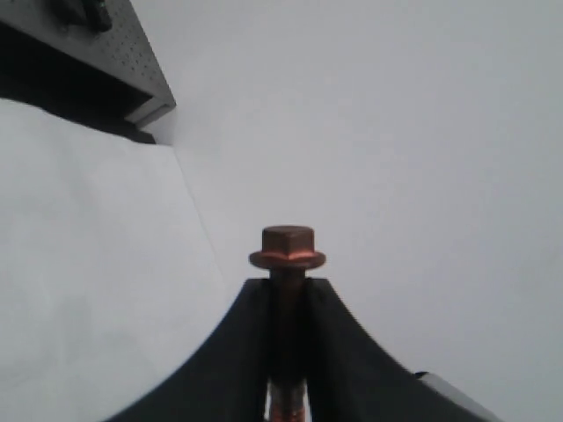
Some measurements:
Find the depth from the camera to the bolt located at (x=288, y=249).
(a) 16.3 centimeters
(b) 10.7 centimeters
b
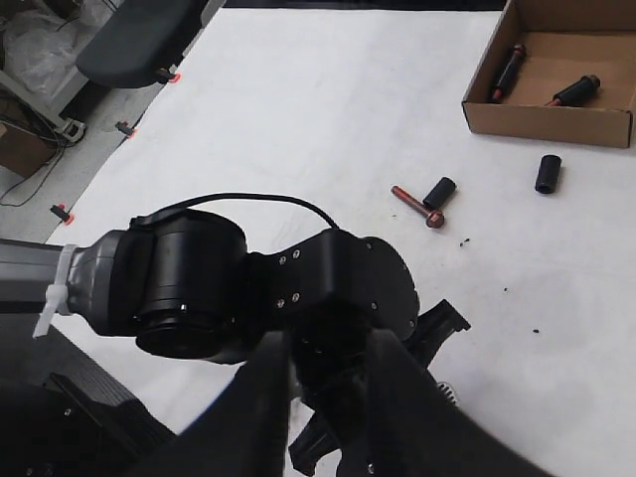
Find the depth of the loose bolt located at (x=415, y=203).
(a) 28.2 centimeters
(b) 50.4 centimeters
b
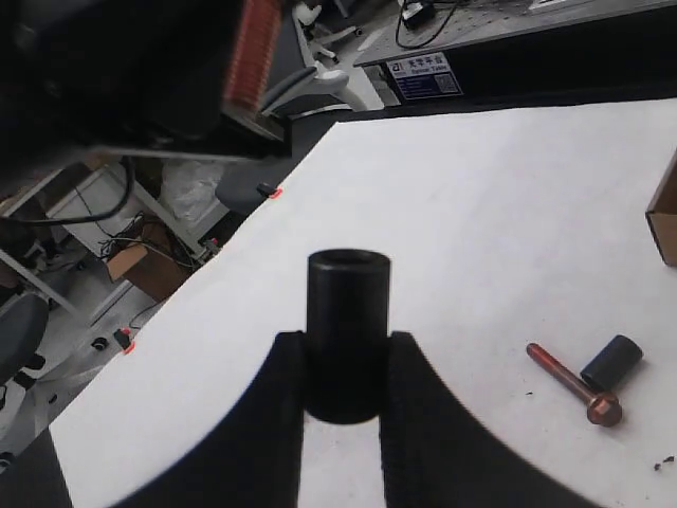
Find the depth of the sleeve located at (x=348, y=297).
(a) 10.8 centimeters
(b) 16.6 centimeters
a
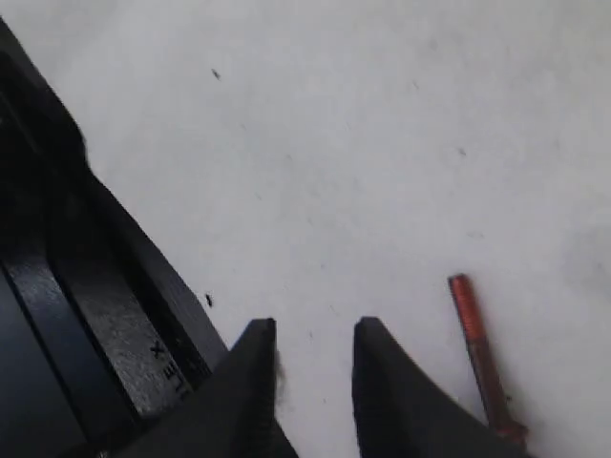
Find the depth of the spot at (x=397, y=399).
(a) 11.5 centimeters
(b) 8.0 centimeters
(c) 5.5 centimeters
b
